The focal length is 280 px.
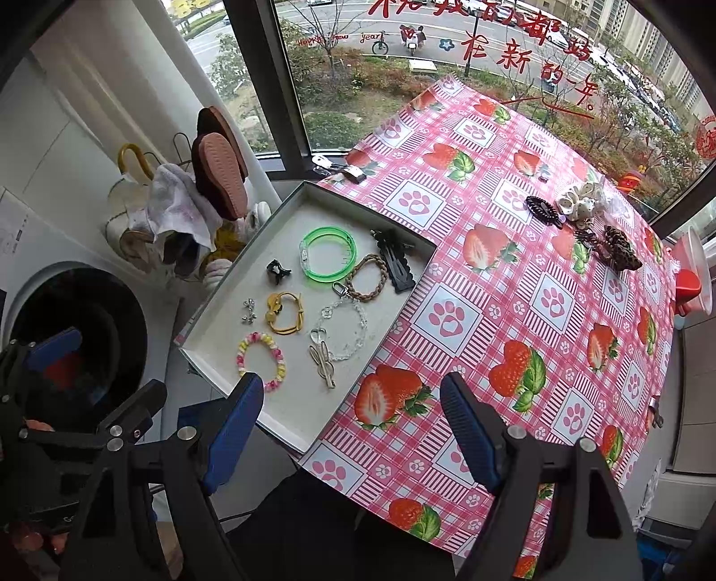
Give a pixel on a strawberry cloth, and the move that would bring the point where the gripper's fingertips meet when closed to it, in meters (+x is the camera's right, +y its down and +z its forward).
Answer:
(515, 313), offset (0.221, -0.025, 0.195)

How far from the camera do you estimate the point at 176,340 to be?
12.84 inches

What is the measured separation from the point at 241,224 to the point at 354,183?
512 mm

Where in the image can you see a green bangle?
[329, 255]

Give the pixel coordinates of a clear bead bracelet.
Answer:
[343, 329]

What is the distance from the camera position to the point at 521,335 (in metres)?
0.316

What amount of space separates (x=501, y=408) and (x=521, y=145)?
49.6 cm

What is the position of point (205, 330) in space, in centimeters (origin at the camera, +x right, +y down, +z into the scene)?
(-19.9, 3.5, 34.0)

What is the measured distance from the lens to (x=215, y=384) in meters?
0.296

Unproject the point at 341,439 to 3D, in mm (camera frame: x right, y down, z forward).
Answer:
(-11, 160, 301)

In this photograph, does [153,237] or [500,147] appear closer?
[500,147]

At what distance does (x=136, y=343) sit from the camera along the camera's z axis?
631 millimetres

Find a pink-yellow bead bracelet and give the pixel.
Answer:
[262, 358]

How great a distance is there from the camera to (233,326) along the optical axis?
34.1cm

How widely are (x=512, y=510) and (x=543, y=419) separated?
337 mm

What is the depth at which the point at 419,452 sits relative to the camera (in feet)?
0.950

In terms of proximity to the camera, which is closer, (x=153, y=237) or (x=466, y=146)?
(x=466, y=146)

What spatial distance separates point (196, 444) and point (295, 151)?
2.960ft

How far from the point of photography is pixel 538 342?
0.310m

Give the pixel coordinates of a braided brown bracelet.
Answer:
(367, 277)

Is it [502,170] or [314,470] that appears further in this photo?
[502,170]

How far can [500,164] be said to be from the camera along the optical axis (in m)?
0.396

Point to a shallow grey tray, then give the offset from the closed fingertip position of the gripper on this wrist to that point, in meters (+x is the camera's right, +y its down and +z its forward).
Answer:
[224, 309], offset (-0.174, -0.031, 0.220)
